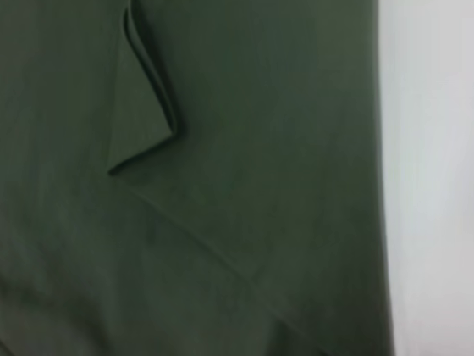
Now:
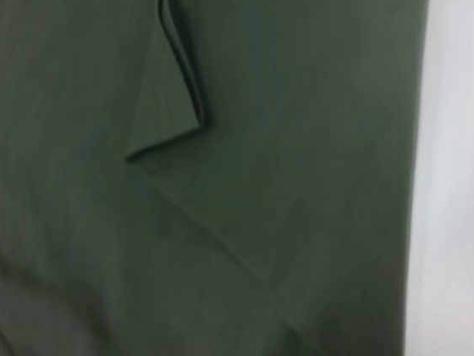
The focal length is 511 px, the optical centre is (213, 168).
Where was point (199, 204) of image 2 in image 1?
[180, 209]
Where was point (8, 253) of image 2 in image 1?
[6, 273]
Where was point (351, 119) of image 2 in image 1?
[314, 114]
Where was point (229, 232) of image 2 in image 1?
[211, 233]
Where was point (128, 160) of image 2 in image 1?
[111, 173]
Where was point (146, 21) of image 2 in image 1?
[115, 38]
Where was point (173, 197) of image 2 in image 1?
[155, 205]
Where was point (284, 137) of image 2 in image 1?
[254, 137]
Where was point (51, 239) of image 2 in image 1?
[45, 256]
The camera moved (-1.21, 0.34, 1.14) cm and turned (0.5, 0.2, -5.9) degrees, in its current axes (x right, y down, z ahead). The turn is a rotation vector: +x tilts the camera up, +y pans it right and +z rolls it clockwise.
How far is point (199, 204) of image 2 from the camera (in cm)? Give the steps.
Same point in image 1: (180, 209)
Lens distortion: small
Corrected for the turn = (180, 209) rotated by (-0.5, -0.2, 5.9) degrees = (174, 210)
Disparity in x = 174 - 199 = -25 px
Pixels from centre = 174 - 213 = -39 px
Depth = (focal length * move right - pixels from centre * move ahead) / disparity = (511 * (-1.21) - (-39) * 1.14) / (-25) = (-618.31 - (-44.46)) / (-25) = -573.85 / (-25) = 23.0 cm
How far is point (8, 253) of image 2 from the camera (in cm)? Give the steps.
Same point in image 1: (6, 273)
Lens distortion: small
Corrected for the turn = (6, 273) rotated by (-0.5, -0.2, 5.9) degrees = (-6, 256)
Disparity in x = -6 - 8 = -14 px
Pixels from centre = -6 - 213 = -219 px
Depth = (focal length * move right - pixels from centre * move ahead) / disparity = (511 * (-1.21) - (-219) * 1.14) / (-14) = (-618.31 - (-249.66)) / (-14) = -368.65 / (-14) = 26.3 cm
